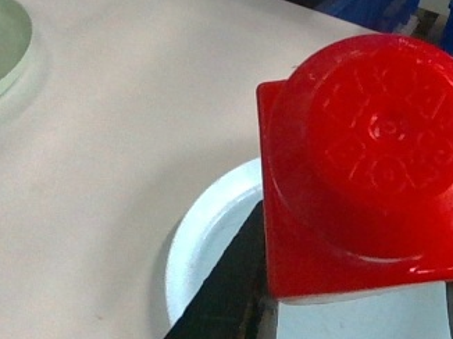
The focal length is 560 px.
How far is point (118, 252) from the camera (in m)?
0.337
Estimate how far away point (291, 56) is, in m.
0.499
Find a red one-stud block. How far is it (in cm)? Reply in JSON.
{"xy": [381, 146], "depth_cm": 6.7}
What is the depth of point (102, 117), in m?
0.417
